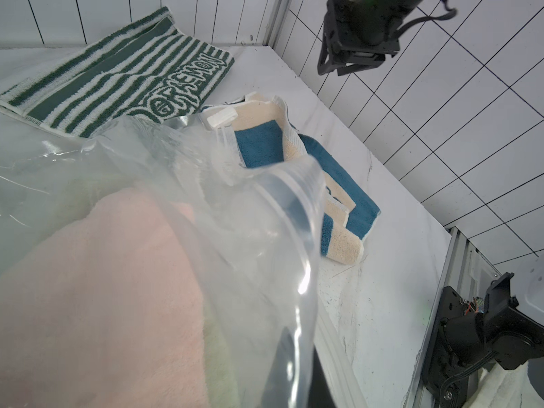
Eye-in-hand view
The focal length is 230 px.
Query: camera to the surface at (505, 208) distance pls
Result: 474 mm
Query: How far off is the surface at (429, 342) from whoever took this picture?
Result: 355 mm
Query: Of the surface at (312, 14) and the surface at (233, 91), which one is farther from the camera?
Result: The surface at (312, 14)
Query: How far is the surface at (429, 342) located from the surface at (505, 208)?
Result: 353 mm
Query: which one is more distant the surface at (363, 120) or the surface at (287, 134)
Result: The surface at (363, 120)
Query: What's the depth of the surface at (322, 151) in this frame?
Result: 478 mm
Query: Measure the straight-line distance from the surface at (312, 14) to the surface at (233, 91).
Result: 316 mm
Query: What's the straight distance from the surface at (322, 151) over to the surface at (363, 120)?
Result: 215 mm
